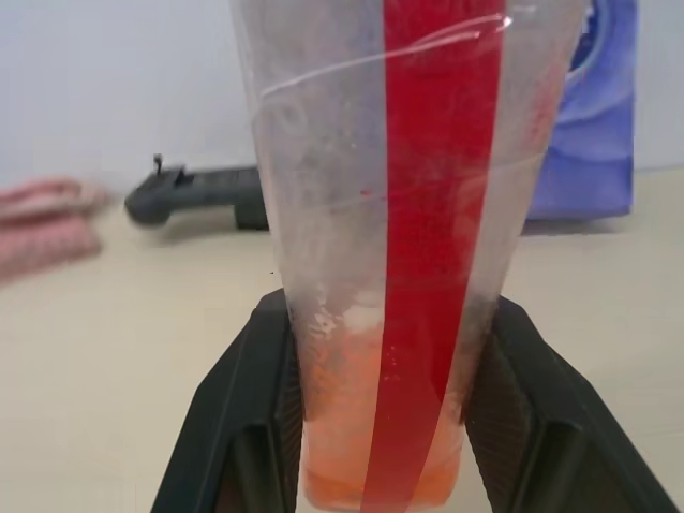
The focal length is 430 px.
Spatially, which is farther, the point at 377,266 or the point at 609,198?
the point at 609,198

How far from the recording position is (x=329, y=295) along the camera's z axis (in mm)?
66

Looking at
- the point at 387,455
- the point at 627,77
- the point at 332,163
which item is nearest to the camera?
the point at 332,163

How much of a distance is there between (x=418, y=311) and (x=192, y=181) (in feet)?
1.389

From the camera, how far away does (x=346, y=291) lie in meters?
0.064

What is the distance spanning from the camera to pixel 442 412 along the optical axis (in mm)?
75

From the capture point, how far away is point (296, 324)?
0.237 ft

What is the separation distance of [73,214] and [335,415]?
512mm

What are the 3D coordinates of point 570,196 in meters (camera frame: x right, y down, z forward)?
(0.211, -0.055, 0.388)

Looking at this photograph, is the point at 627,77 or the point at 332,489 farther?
the point at 627,77

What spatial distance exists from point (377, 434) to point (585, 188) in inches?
15.42

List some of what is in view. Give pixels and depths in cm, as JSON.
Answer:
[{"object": "drink", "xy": [368, 451], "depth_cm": 8.0}]

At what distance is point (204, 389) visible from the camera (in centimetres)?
6.4

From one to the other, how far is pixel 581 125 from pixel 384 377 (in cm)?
40.7

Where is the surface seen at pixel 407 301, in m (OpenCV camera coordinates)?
(0.010, 0.007, 0.063)

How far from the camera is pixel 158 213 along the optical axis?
41.7 centimetres

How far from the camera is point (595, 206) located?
15.33 inches

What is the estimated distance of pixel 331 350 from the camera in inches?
2.76
